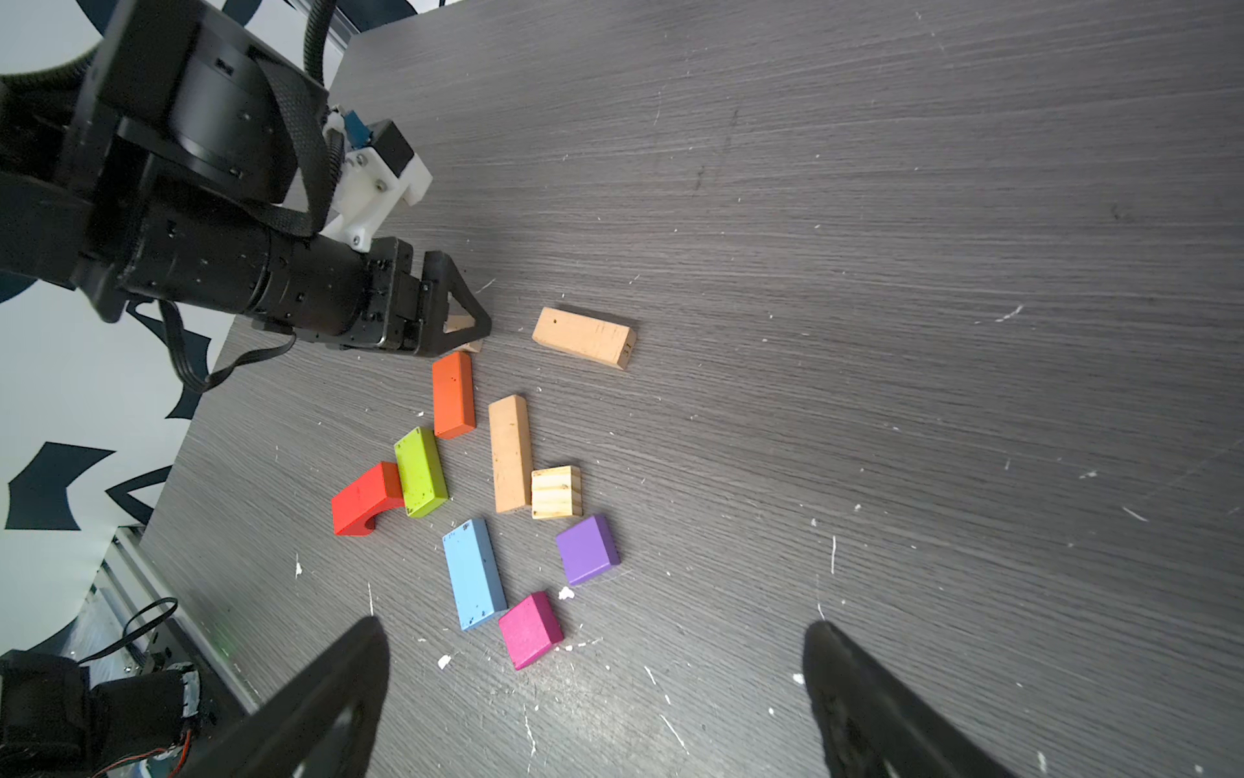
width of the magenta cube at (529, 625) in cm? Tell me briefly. Around 3.3 cm, I'd say.
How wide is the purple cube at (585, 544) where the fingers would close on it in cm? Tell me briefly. Probably around 3.2 cm.
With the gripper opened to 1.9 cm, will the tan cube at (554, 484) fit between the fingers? no
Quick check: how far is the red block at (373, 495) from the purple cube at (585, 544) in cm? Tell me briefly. Just about 17.8 cm.
